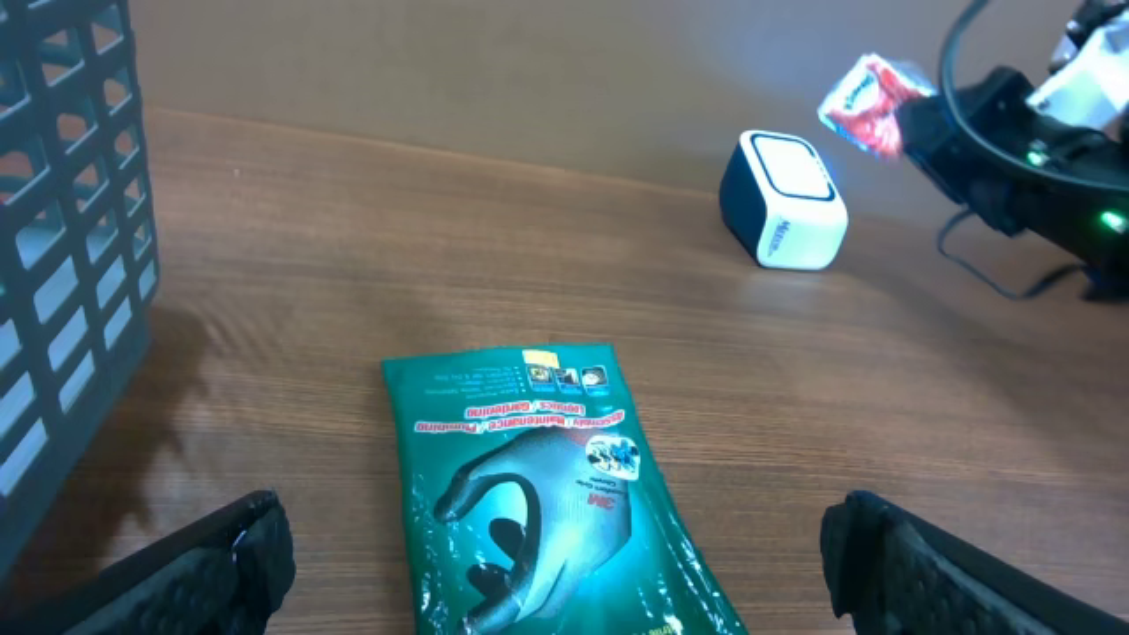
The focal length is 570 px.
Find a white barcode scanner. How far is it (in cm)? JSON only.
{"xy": [782, 203], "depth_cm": 50.4}
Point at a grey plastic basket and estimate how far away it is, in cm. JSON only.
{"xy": [76, 200], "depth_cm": 22.5}
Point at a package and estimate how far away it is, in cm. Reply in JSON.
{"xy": [551, 547], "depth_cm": 24.6}
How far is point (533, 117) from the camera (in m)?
0.581
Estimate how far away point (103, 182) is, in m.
0.245
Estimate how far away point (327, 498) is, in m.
0.263
